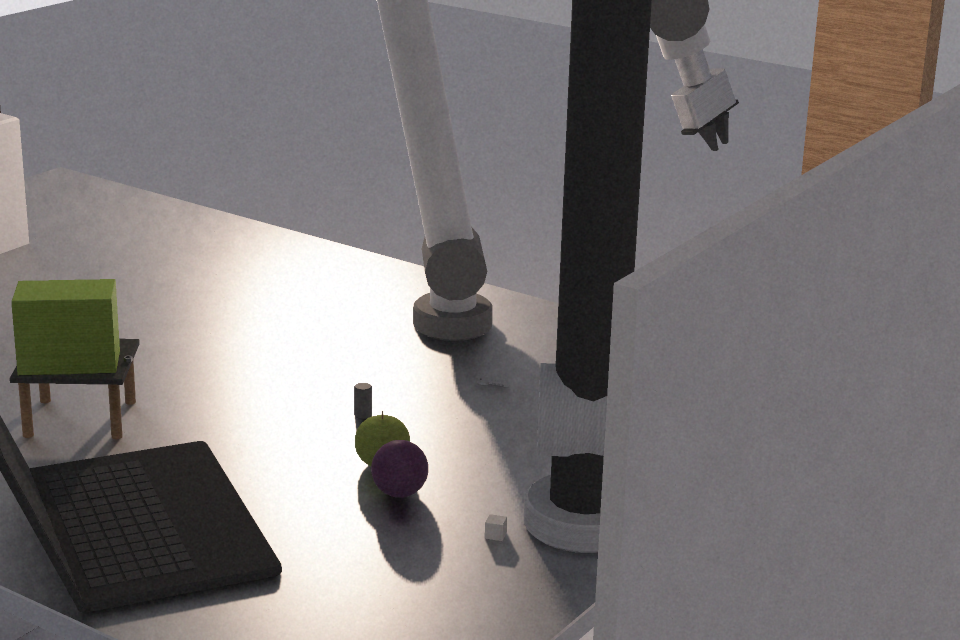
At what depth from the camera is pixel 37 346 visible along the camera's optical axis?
2.104m

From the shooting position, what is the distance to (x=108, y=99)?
6.056 m

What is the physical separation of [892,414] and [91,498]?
0.894 metres

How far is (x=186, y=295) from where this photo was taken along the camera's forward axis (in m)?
2.590

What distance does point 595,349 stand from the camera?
1857mm

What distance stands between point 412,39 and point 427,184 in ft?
0.670

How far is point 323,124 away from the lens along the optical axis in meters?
5.841

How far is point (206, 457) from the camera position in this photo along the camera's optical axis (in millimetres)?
2088

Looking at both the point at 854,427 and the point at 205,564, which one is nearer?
the point at 854,427

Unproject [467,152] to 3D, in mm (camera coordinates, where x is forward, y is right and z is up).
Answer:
(5592, -40, 537)

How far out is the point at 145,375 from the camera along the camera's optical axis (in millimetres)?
2327

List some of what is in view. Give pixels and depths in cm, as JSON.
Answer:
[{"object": "box", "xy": [66, 327], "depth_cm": 209.9}, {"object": "laptop", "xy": [139, 523], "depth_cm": 193.7}]

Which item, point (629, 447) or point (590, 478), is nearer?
point (629, 447)

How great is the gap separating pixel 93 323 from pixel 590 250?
2.137 feet

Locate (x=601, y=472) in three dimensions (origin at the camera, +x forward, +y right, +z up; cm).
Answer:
(191.8, 13.3, -16.8)

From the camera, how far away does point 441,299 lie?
2460mm

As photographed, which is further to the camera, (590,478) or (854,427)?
(590,478)

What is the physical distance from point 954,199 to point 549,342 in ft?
2.558
